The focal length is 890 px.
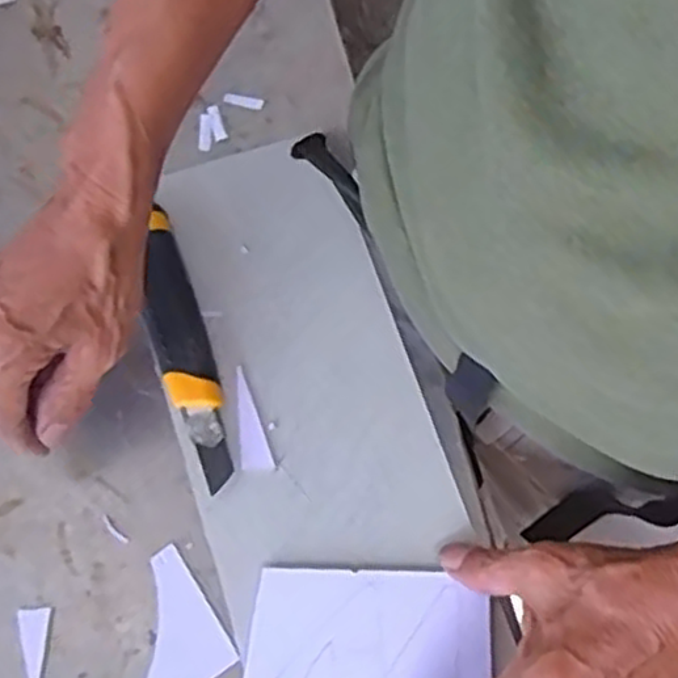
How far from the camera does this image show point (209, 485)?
0.48m

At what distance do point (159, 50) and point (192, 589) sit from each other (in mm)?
274

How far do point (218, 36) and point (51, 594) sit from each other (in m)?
0.30

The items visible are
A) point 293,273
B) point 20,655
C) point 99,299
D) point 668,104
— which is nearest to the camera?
point 668,104

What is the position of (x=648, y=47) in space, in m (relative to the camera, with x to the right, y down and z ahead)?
(0.093, -0.088, 0.268)

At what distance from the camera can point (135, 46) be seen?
392 mm

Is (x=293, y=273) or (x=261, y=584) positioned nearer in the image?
(x=261, y=584)

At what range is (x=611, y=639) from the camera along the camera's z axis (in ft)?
1.30

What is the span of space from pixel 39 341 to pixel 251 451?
140 millimetres

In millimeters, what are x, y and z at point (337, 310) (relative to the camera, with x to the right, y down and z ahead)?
(-1, -17, 526)

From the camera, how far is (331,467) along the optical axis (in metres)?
0.50

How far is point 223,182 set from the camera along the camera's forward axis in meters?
0.54

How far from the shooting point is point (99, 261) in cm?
40.7

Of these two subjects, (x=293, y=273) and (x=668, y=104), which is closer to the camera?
(x=668, y=104)

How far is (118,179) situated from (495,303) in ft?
0.59

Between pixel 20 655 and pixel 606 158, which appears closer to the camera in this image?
pixel 606 158

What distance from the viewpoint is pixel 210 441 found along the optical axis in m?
0.49

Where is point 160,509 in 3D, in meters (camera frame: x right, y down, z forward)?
(-0.098, 0.094, 0.492)

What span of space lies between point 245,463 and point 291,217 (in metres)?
0.15

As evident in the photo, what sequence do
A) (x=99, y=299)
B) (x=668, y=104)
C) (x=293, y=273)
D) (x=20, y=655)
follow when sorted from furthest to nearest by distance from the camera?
(x=293, y=273)
(x=20, y=655)
(x=99, y=299)
(x=668, y=104)

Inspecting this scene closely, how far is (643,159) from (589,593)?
0.699 ft

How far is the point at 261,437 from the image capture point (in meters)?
0.50

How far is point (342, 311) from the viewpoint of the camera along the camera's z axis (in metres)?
0.53
